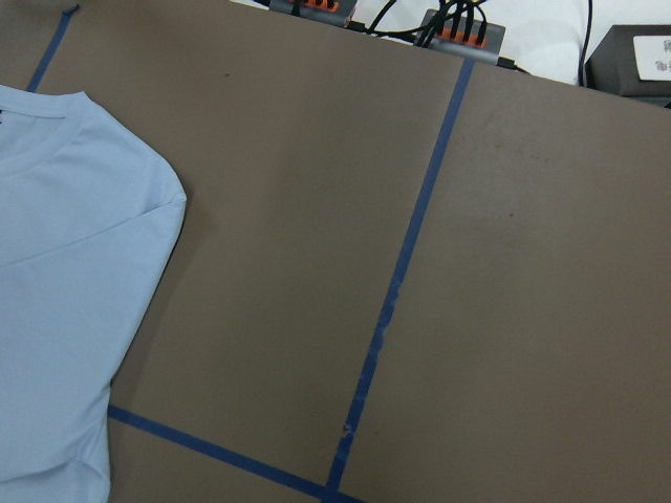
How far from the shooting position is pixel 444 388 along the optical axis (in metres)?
0.392

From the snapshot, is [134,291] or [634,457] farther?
[134,291]

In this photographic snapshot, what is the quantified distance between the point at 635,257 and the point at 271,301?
30.9 centimetres

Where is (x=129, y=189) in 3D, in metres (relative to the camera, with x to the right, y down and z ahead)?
(-0.192, -0.056, 0.450)

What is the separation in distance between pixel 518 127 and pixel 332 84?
17.4cm

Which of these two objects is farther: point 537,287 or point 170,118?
point 170,118

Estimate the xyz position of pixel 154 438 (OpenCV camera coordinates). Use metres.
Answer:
(-0.151, 0.156, 0.400)

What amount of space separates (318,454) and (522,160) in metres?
0.304

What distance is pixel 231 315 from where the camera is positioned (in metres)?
0.418

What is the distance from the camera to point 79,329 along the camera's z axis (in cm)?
42.3

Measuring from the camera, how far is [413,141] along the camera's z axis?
43.9 cm

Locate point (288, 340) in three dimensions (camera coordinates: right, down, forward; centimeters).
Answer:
(-4.1, 7.6, 41.0)

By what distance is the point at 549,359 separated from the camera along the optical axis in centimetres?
39.1

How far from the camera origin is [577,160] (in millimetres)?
425

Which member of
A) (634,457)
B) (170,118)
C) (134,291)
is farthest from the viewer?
(170,118)

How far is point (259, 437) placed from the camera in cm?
39.4

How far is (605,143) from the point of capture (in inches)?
16.77

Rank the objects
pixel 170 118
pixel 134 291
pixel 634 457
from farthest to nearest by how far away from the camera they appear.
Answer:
pixel 170 118 → pixel 134 291 → pixel 634 457

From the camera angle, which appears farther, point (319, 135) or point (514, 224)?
point (319, 135)

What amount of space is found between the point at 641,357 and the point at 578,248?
9.8 cm

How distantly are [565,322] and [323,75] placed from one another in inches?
12.10

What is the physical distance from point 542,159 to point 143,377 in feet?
1.292

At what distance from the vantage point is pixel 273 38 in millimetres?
473
